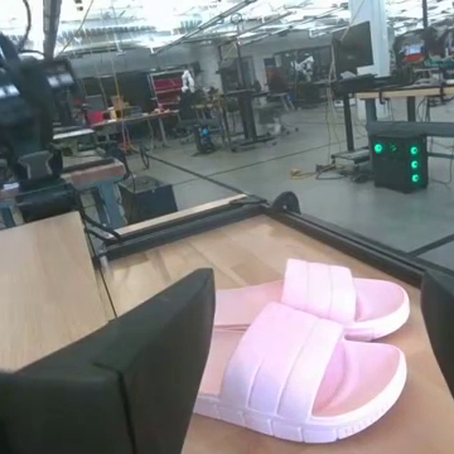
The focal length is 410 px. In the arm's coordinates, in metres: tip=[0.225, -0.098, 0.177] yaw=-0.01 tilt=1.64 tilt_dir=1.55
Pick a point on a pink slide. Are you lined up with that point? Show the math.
Pink slide: at (303, 385)
Going straight down, the gripper lands: below the image
Offset right in the image ≈ -0.021 m
Offset up in the image ≈ 0.149 m
Image right, in the arm's axes = (cos(yaw), sin(yaw)) = (cos(-0.01), sin(-0.01)) = (1.000, -0.010)
Image up, in the arm's axes = (-sin(yaw), cos(yaw)) = (0.010, 1.000)
Move = offset right * image right + offset up * image up = -0.021 * (1.000, -0.010) + 0.149 * (0.010, 1.000) = (-0.020, 0.149) m
New position = tip + move = (0.225, -0.098) + (-0.020, 0.149) = (0.205, 0.051) m
Distance to move = sqrt((-0.020)^2 + 0.149^2) = 0.150 m
Lined up (within 0.02 m)? 0.150 >= 0.02, so no
